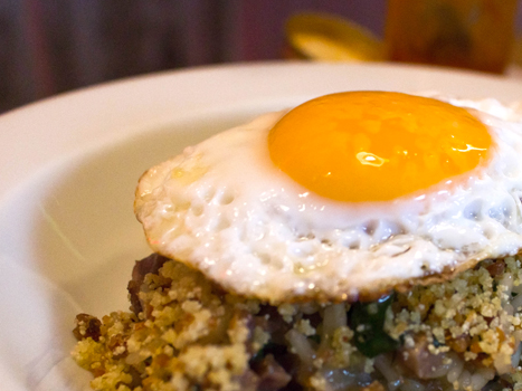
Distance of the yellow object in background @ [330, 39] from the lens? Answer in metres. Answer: The depth is 0.363 m.
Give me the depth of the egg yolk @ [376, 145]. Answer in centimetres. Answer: The egg yolk @ [376, 145] sits about 18.5 cm away.
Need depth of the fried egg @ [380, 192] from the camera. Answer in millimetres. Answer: Somewhere near 182 mm.
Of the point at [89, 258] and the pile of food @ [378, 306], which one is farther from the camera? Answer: That's the point at [89, 258].
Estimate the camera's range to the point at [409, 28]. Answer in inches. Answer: Maybe 12.9 in.
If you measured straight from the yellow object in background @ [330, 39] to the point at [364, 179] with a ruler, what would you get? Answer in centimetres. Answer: It comes to 19.8 cm.
